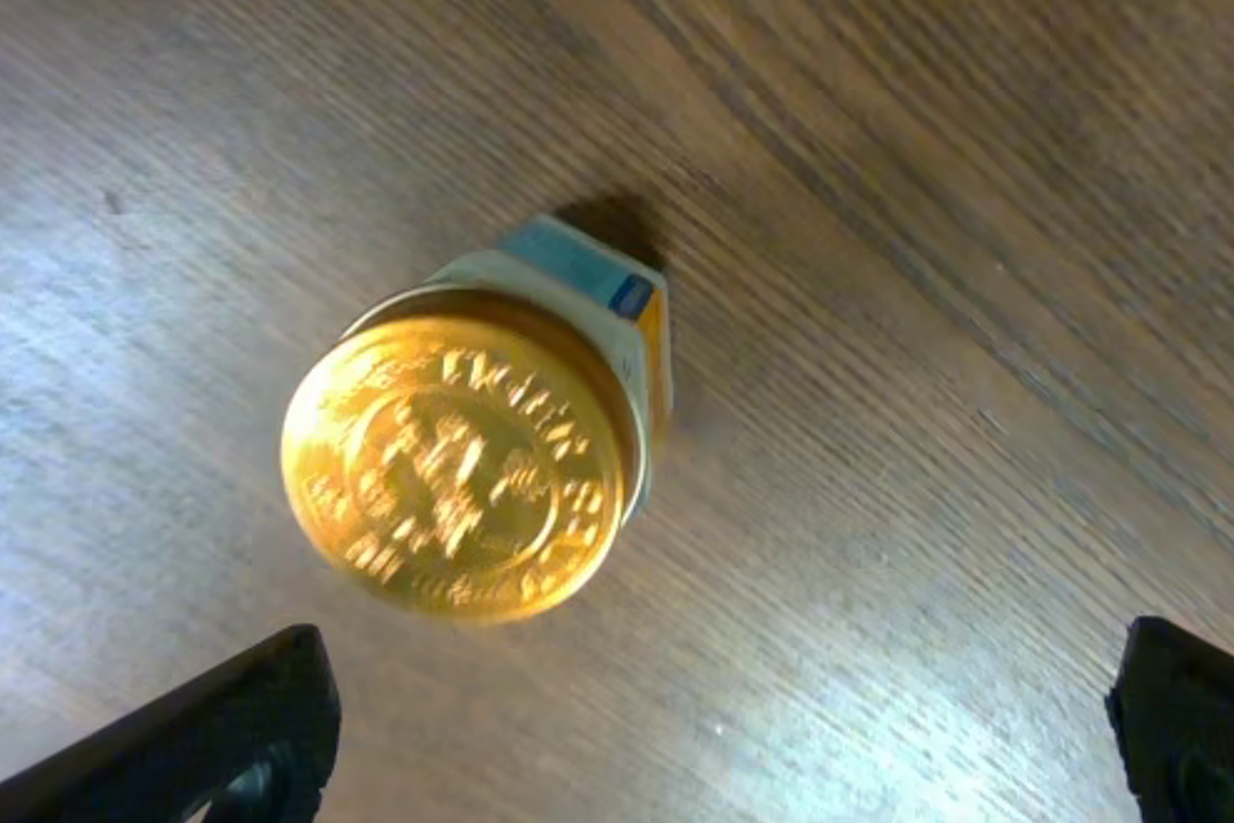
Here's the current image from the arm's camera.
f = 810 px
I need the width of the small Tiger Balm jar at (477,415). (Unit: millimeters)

40 mm

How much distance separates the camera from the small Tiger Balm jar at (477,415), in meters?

0.091 m

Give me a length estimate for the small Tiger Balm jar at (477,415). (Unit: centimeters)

5.9 cm

